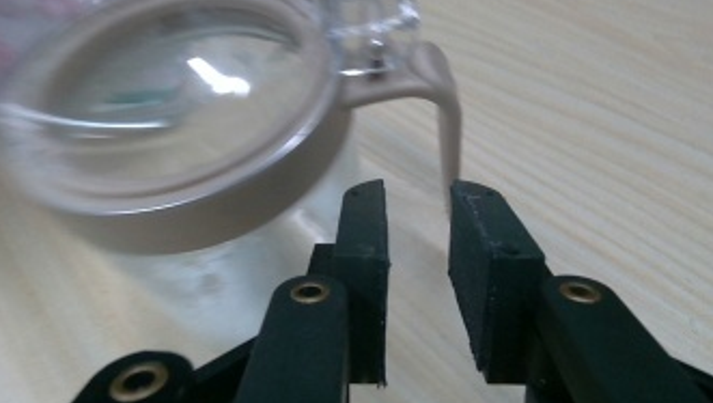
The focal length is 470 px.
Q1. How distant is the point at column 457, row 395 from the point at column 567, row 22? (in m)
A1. 0.207m

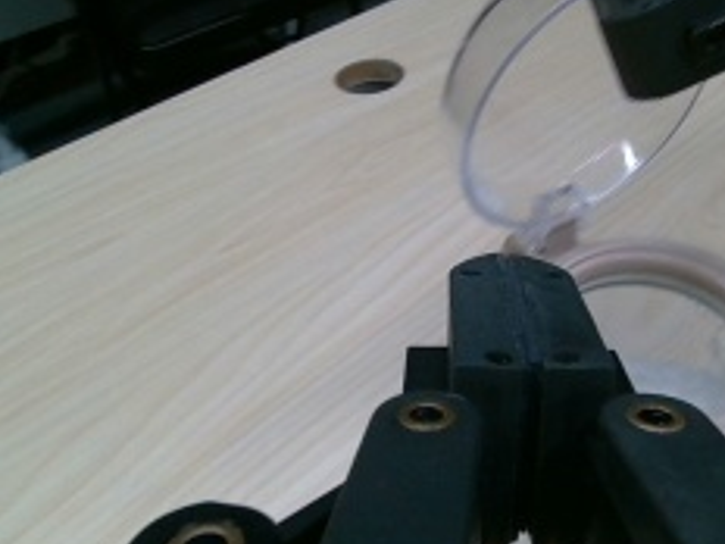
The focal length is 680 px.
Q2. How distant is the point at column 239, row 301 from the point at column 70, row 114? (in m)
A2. 1.607m

